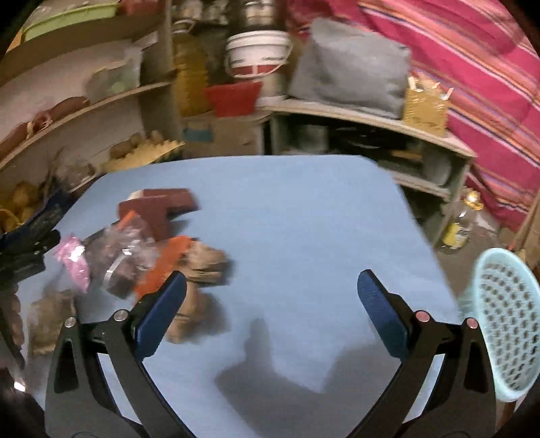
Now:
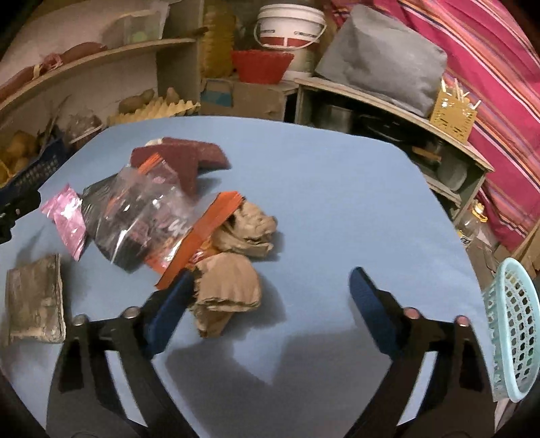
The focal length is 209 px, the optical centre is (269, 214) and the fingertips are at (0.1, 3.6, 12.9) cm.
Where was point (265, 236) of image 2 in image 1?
[212, 266]
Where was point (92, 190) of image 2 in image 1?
[90, 240]
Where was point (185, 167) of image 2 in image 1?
[155, 217]
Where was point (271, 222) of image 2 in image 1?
[217, 255]
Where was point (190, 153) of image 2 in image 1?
[158, 205]
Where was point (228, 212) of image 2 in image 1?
[180, 251]
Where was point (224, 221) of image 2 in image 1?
[180, 258]
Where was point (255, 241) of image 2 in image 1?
[203, 271]
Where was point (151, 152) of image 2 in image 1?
[131, 206]
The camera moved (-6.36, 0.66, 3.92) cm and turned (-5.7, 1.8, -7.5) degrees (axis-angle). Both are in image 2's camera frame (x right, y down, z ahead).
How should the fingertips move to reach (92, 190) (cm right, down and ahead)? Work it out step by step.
In image 1: (90, 240)
Lens distortion: too large to triangulate
Depth by eye ~ 13.6 cm
Right of the camera ~ -15.9 cm
Down from the camera ~ -2.2 cm
Offset = (right, down, depth) - fingertips = (-15.9, -2.2, 13.6) - (0.1, 3.6, 12.9) = (-16.0, -5.8, 0.7) cm
Between the fingers? no
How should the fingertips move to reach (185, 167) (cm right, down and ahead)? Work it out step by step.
In image 1: (155, 217)
Lens distortion: too large to triangulate
Depth by eye ~ 19.5 cm
Right of the camera ~ -8.5 cm
Down from the camera ~ -4.8 cm
Offset = (right, down, depth) - fingertips = (-8.5, -4.8, 19.5) - (0.1, 3.6, 12.9) = (-8.6, -8.4, 6.6) cm
Between the fingers? no
